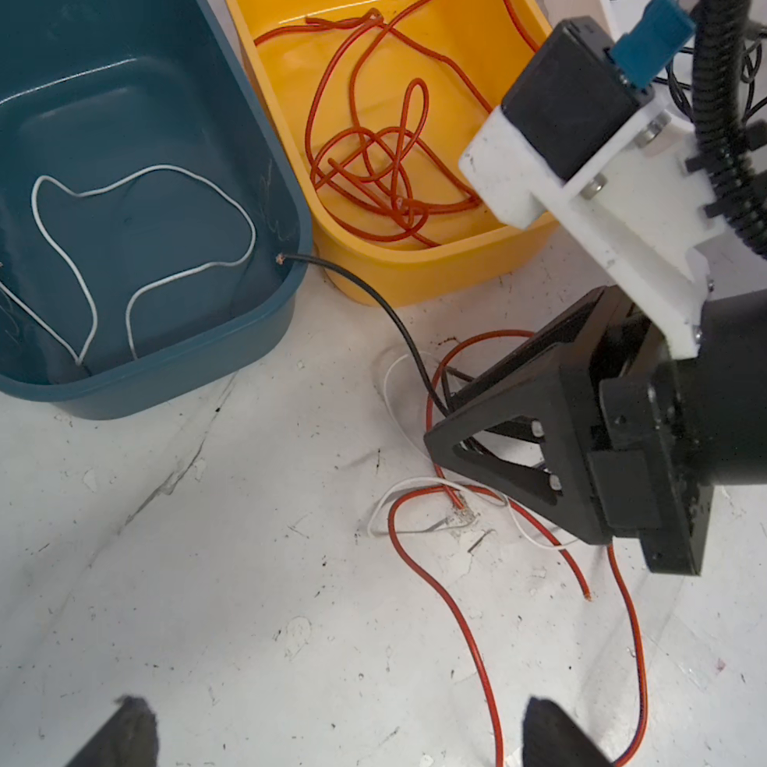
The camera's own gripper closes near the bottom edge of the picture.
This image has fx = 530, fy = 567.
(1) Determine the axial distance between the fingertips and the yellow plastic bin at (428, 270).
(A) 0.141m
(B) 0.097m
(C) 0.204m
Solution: (C) 0.204m
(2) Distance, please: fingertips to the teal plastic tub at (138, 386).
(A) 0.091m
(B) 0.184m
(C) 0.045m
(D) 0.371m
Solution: (B) 0.184m
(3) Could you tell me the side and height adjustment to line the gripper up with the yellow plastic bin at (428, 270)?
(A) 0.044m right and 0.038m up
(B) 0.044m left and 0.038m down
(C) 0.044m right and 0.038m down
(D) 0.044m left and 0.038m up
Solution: (A) 0.044m right and 0.038m up
